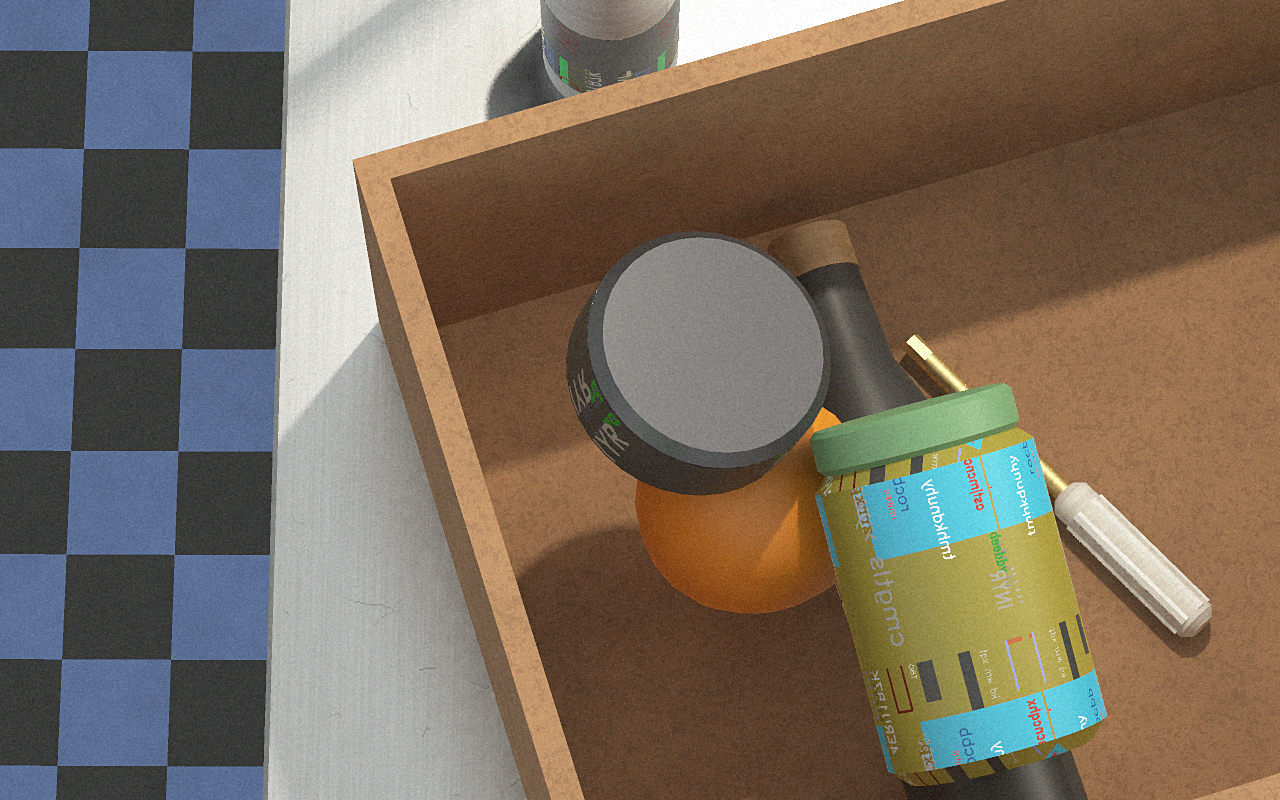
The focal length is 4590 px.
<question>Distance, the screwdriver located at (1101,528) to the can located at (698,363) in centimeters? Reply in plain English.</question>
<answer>It's about 21 cm.</answer>
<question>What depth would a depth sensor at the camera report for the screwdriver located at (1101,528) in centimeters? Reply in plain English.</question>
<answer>It's roughly 166 cm from the lens.</answer>
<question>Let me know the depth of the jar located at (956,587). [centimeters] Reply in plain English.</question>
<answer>151 cm.</answer>
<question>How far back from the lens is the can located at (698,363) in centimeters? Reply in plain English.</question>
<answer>The depth is 152 cm.</answer>
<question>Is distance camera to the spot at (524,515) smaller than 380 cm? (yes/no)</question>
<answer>Yes.</answer>
